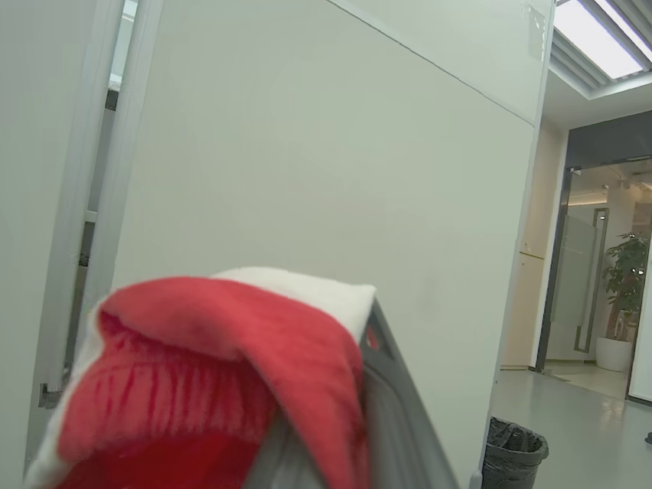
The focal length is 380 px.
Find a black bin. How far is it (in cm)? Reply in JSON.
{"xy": [515, 458], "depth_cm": 105.6}
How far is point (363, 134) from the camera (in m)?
0.79
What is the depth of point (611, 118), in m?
3.82
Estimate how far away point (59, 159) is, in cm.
53.6
